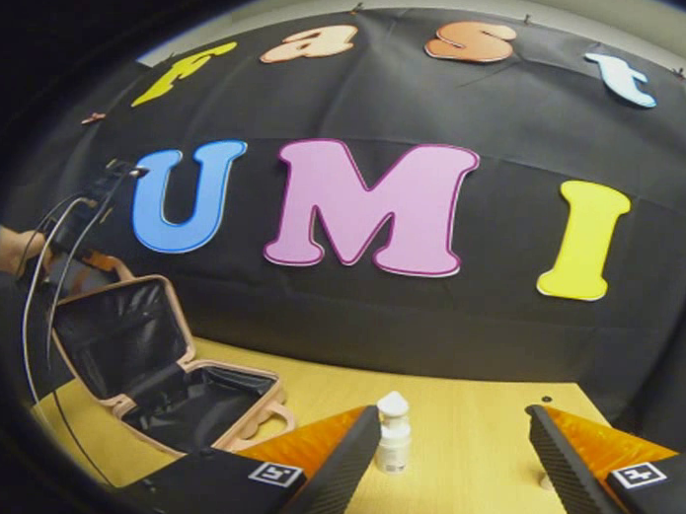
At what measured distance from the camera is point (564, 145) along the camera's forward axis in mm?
396

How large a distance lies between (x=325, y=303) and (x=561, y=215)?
484 millimetres

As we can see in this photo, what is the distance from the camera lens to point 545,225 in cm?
43.6

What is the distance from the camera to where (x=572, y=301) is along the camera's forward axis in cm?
44.4

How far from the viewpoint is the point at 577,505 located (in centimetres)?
3.4

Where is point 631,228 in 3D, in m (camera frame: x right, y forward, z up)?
(0.537, 0.376, 0.103)

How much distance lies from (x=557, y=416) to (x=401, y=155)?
48.5 cm

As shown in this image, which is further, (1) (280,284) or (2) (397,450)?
(1) (280,284)

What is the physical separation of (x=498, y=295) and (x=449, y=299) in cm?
9.3

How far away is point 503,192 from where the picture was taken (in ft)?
1.468

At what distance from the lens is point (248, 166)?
56.8 cm

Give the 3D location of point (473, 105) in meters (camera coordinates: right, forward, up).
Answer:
(0.191, 0.434, 0.328)

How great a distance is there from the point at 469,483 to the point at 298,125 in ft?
2.440

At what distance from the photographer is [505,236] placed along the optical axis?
1.514ft

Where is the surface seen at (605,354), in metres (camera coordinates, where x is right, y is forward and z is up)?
(0.572, 0.436, -0.232)

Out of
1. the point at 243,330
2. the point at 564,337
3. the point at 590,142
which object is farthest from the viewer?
the point at 243,330

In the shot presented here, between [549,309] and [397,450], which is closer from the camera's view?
[397,450]

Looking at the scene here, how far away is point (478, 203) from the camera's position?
1.522ft

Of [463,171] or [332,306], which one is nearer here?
[463,171]

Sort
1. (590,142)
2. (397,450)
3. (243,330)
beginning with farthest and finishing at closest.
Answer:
(243,330) > (590,142) > (397,450)

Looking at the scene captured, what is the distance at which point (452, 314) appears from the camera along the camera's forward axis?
0.521m

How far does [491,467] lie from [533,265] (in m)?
0.406

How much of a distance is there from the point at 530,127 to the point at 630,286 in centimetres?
42.9
